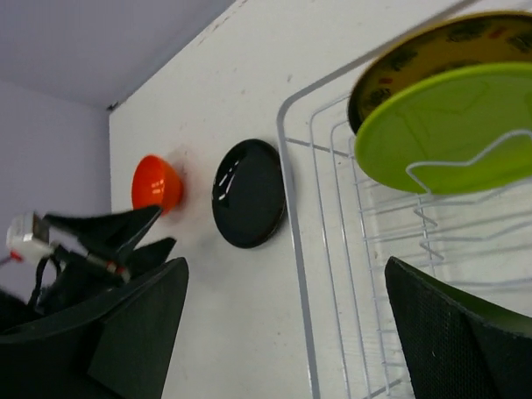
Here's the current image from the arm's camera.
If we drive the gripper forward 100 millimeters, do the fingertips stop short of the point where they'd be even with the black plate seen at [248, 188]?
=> Yep
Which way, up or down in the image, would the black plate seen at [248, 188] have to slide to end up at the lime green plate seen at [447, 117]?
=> Up
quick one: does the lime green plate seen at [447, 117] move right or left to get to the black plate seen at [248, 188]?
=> Left
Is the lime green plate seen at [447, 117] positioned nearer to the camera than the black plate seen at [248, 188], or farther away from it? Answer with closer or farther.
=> Closer
